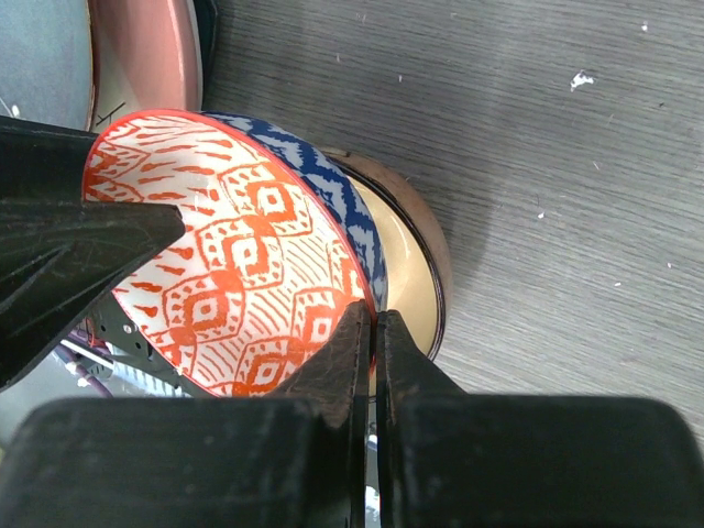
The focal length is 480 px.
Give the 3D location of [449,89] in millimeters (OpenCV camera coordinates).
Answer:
(46, -82, 220)

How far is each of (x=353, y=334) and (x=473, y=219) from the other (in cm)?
14.3

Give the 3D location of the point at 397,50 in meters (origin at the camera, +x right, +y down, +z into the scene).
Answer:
(0.022, -0.102, 0.224)

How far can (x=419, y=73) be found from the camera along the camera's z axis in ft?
0.734

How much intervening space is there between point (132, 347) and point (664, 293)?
0.394m

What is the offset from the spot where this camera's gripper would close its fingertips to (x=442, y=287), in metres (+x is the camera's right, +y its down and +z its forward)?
(0.030, -0.008, 0.041)

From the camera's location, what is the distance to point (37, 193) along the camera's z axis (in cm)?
17.2

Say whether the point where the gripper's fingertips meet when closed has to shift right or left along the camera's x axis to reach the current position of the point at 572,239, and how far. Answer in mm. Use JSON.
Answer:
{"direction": "right", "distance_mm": 99}

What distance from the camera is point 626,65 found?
0.184 m

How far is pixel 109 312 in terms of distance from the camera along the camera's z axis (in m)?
0.405

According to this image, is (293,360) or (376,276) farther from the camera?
(293,360)

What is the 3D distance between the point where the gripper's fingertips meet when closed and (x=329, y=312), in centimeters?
5.1

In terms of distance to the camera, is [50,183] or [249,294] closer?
[50,183]

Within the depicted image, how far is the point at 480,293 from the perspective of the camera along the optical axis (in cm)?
25.6

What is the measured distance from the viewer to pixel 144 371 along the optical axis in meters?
0.429

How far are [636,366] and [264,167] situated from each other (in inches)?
8.06

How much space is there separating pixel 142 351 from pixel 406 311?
29.6 cm

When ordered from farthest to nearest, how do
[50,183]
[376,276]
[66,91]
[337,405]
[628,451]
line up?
1. [66,91]
2. [50,183]
3. [376,276]
4. [337,405]
5. [628,451]

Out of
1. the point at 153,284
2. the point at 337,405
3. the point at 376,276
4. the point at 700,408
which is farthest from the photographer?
the point at 700,408

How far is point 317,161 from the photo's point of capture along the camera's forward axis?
0.132m

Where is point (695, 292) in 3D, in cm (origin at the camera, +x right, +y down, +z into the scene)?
(15.7, 1.3, 20.5)

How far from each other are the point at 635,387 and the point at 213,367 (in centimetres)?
20.8

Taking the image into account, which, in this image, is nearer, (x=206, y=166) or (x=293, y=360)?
(x=206, y=166)

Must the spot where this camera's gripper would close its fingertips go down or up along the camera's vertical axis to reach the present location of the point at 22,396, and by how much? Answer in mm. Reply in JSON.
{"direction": "down", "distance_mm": 137}

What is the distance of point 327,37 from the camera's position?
0.237 meters

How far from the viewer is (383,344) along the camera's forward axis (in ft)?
0.363

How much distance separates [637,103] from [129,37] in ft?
0.747
